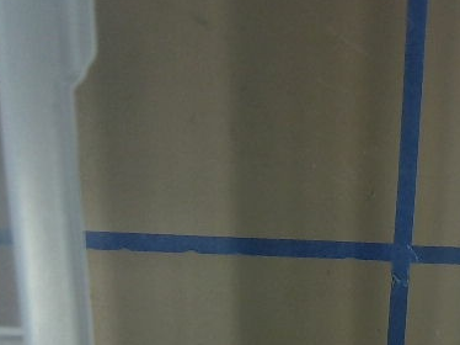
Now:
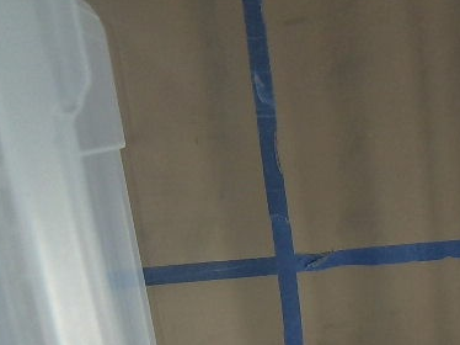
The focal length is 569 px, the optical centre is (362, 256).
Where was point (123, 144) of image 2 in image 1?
out of view
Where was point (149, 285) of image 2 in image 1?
out of view
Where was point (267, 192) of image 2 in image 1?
out of view
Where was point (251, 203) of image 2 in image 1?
out of view
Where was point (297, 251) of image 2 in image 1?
out of view
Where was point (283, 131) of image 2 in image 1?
out of view
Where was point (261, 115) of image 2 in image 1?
out of view
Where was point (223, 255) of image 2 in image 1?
out of view
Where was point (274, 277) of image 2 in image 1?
out of view
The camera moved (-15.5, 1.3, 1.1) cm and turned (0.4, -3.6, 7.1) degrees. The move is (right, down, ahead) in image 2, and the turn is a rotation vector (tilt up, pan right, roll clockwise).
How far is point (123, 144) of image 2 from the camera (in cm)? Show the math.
Same point in image 1: out of view, so can't triangulate
Depth by eye ≈ 28.6 cm
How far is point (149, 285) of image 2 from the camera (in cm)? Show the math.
Same point in image 1: out of view, so can't triangulate
Depth by eye ≈ 30.4 cm
